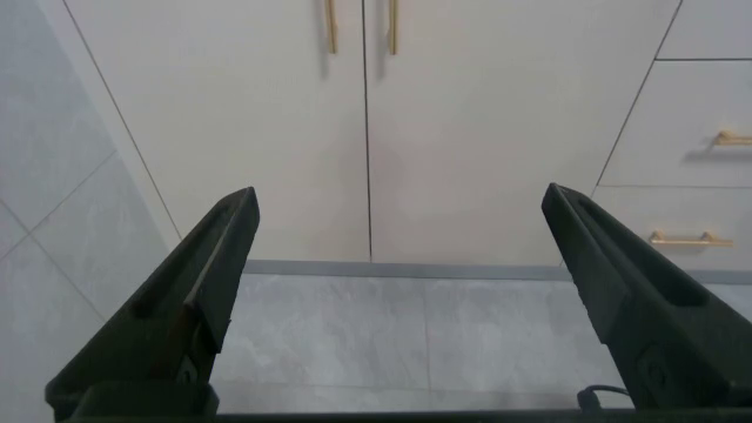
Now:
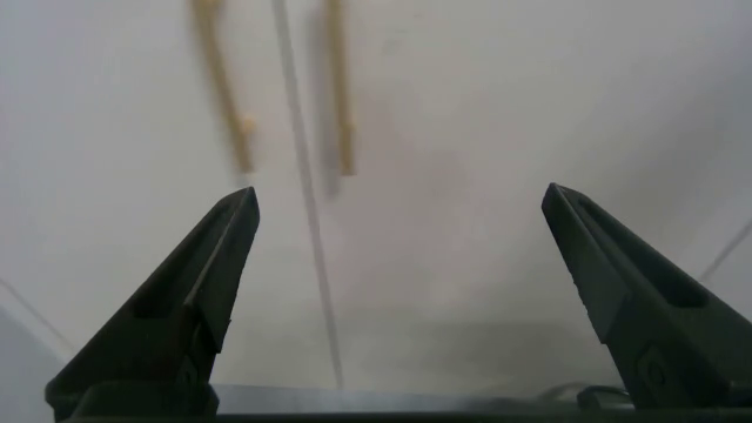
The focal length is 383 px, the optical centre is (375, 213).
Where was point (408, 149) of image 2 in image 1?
[428, 42]
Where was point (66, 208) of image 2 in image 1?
[220, 86]
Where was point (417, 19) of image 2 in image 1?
out of view
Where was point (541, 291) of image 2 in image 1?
[509, 155]
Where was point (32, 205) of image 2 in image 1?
[200, 83]
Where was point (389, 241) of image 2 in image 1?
[414, 110]
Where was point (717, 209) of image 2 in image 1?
[609, 86]
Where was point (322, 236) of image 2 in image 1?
[373, 107]
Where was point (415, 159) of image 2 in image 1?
[431, 48]
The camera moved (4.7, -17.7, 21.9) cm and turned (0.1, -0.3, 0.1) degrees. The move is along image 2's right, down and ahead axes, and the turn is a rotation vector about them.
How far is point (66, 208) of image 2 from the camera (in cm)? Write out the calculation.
Same point in image 1: (220, 86)
Lens distortion: small
With the camera's turn undone = (220, 86) rotated by (-0.1, 0.3, -0.1) degrees = (222, 87)
Disparity in x = 222 - 66 = 156 px
Pixels from centre = 222 - 375 = -153 px
Depth = (focal length × move right - pixels from centre × move ahead) / disparity = (383 × 4.7 - (-153) × 21.9) / 156 = (1800.1 - (-3350.7)) / 156 = 5150.8 / 156 = 33.0 cm
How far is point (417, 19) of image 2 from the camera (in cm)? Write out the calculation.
Same point in image 1: out of view, so can't triangulate
Depth by eye ≈ 21.5 cm
